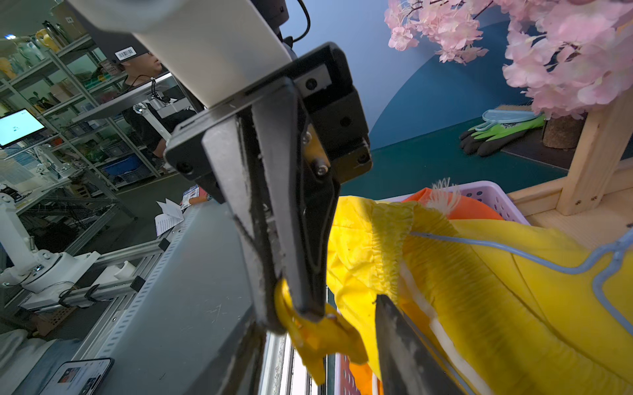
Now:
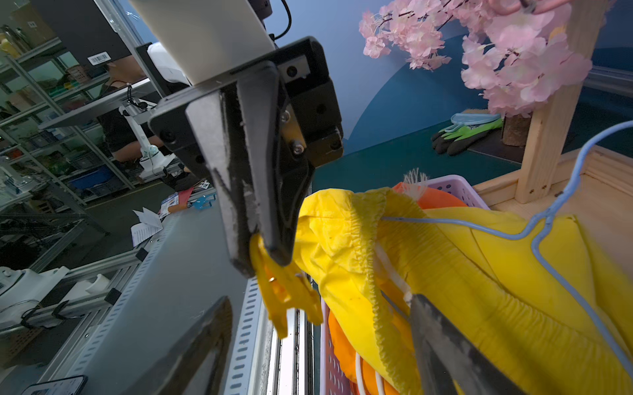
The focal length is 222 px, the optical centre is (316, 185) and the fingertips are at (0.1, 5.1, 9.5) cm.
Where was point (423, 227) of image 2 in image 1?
[454, 247]
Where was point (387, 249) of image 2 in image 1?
[412, 267]
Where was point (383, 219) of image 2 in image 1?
[409, 235]
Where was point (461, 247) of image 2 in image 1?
[500, 274]
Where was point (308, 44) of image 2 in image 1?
[328, 52]
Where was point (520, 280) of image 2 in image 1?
[575, 323]
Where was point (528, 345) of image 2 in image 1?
out of view
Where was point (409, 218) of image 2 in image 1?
[438, 235]
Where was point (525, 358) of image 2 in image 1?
out of view
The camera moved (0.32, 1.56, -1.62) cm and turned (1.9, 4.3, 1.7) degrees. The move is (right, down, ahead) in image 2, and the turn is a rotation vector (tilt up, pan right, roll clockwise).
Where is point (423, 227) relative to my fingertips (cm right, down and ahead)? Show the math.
In image 1: (454, 247)
Lens distortion: small
With the camera's turn undone = (454, 247) rotated by (-1.9, -4.3, -1.7) degrees = (435, 248)
Disparity in y = 248 - 227 = 21 px
Pixels from centre = 248 - 185 = 63 px
Depth = (focal length * move down - pixels from centre * move ahead) / disparity = (222 * 1.56 - 63 * (-1.62)) / 21 = (346.32 - (-102.06)) / 21 = 448.38 / 21 = 21.4 cm
Right of the camera ~ 10.3 cm
Down from the camera ~ 3.8 cm
From the fingertips = (right, down, depth) - fingertips = (10.3, 3.8, 21.4) - (0.1, 5.1, 9.5) = (10.2, -1.3, 11.9) cm
Would closing now pinch that exact spot? no
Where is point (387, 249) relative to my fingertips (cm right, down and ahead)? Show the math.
In image 1: (412, 267)
Lens distortion: small
With the camera's turn undone = (412, 267) rotated by (-1.9, -4.3, -1.7) degrees = (396, 270)
Disparity in y = 270 - 249 = 21 px
Pixels from centre = 270 - 185 = 85 px
Depth = (focal length * move down - pixels from centre * move ahead) / disparity = (222 * 1.56 - 85 * (-1.62)) / 21 = (346.32 - (-137.7)) / 21 = 484.02 / 21 = 23.0 cm
Right of the camera ~ 7.3 cm
Down from the camera ~ 6.2 cm
From the fingertips = (right, down, depth) - fingertips = (7.3, 6.2, 23.0) - (0.1, 5.1, 9.5) = (7.2, 1.1, 13.5) cm
Would closing now pinch that exact spot? no
